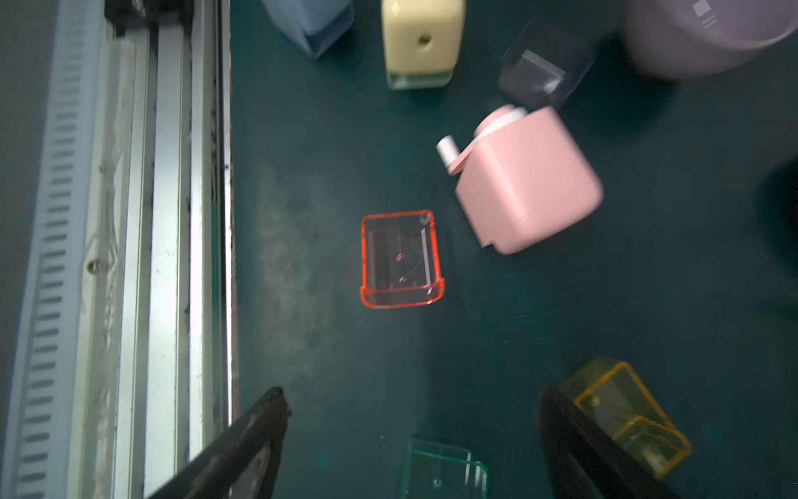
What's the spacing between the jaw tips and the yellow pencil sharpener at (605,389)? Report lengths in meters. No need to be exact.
Close to 0.20 meters.
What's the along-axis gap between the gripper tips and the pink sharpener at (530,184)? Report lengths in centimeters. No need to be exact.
10 centimeters forward.
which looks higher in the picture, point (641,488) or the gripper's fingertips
The gripper's fingertips are higher in the picture.
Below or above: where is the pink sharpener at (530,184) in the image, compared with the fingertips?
In the image, the pink sharpener at (530,184) is above the fingertips.
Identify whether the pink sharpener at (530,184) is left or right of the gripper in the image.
Right, no doubt.
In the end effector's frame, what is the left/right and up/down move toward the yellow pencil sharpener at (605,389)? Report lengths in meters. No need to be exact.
It's 0.15 meters right and 0.10 meters down in the gripper's frame.
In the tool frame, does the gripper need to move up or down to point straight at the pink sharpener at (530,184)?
In the gripper's frame, the vertical direction toward the pink sharpener at (530,184) is up.
